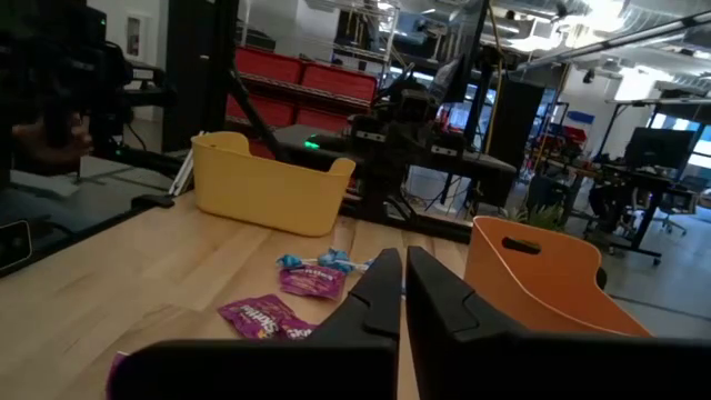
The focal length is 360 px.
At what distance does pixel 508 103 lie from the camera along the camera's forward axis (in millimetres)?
3082

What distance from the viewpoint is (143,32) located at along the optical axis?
15.545 ft

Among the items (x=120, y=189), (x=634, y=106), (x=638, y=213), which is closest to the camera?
(x=120, y=189)

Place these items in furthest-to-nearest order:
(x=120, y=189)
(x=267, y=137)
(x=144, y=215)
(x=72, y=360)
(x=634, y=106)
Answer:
(x=634, y=106) > (x=267, y=137) > (x=120, y=189) > (x=144, y=215) > (x=72, y=360)

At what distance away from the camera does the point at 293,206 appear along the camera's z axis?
0.59 metres

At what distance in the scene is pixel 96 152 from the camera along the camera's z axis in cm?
75.6

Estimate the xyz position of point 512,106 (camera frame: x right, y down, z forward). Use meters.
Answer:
(1.318, -0.821, 3.076)

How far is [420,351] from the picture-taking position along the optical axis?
80mm

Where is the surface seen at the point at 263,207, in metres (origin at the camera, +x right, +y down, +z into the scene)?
(-0.155, 0.008, 0.590)

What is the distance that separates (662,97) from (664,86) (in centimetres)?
15.0

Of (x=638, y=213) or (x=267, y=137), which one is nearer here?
(x=267, y=137)

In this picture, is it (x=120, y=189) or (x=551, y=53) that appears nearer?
(x=120, y=189)

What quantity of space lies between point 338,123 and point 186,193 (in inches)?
81.60

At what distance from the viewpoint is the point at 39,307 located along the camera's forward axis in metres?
0.32

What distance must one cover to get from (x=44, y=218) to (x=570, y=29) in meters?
5.75

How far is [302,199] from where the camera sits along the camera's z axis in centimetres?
58.1

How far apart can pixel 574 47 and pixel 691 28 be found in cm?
124.1

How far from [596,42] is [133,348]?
225.87 inches

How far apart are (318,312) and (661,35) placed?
17.215 feet

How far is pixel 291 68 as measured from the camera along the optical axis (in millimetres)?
2569

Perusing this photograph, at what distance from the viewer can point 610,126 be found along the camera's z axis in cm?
480.9

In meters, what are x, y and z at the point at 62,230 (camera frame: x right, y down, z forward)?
(-0.372, 0.036, 0.449)
